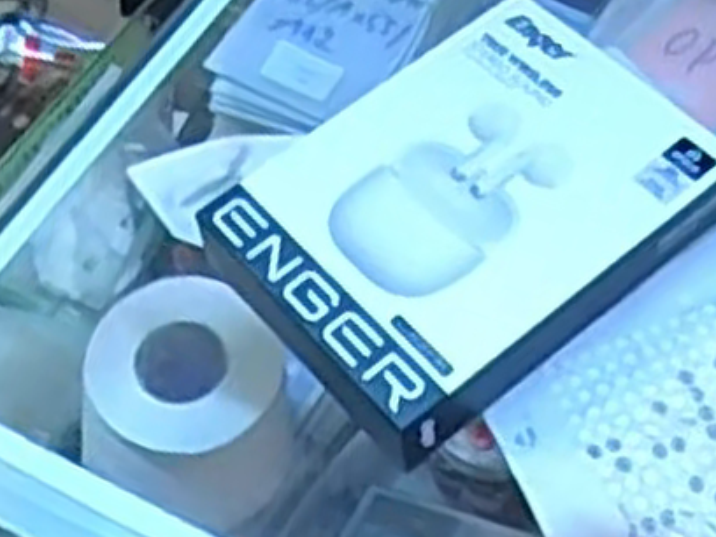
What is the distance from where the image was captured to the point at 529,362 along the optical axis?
18.44 inches

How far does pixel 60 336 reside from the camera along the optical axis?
73.6cm

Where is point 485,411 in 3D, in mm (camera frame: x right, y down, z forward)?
(43, 49, 459)

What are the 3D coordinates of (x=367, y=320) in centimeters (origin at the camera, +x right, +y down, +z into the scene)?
(0.3, 1.7, 44.3)

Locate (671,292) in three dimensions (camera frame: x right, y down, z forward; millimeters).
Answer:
(112, 8, 478)

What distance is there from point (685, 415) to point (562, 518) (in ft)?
0.189

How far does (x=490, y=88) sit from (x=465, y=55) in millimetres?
19

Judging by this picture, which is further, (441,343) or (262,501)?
(262,501)

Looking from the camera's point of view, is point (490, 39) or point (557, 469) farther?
point (490, 39)

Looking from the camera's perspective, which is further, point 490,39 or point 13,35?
point 13,35

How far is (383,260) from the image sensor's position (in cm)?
45.5

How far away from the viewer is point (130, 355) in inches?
25.69

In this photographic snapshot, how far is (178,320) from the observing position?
0.671 m

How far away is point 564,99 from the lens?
1.592ft

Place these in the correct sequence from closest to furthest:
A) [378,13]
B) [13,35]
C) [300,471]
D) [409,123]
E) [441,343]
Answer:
[441,343] < [409,123] < [378,13] < [300,471] < [13,35]

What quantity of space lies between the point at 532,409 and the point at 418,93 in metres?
0.124

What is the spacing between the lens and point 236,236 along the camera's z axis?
1.540ft

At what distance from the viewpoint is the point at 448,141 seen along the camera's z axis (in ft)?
1.570

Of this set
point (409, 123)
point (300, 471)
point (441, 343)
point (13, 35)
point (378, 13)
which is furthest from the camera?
point (13, 35)

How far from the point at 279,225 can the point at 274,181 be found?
0.020 meters

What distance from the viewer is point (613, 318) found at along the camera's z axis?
0.473 m

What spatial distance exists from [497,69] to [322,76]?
0.475 feet

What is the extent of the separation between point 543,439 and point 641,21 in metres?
0.303
